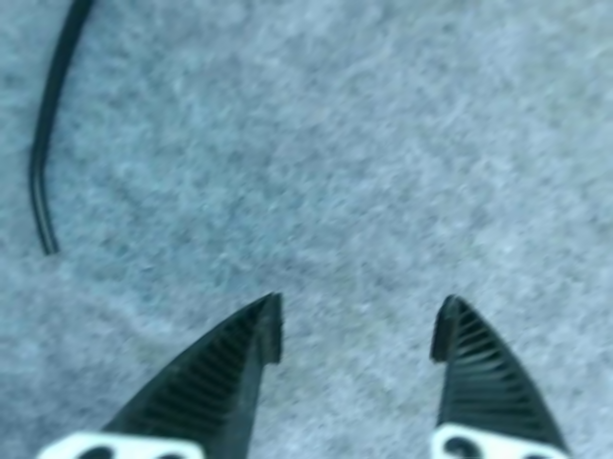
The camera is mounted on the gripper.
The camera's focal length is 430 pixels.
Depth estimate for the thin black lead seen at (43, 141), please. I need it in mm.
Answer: 116
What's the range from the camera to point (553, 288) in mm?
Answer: 136
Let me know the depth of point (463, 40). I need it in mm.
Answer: 124
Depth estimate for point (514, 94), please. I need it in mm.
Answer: 127
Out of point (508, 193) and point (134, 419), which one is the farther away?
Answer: point (508, 193)
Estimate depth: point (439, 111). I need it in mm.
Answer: 125
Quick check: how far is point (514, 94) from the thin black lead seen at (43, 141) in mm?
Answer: 132
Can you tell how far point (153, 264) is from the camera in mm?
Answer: 124
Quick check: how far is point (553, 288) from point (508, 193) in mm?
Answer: 34
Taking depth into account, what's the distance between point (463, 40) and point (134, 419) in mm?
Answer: 124
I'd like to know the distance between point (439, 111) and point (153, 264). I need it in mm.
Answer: 93
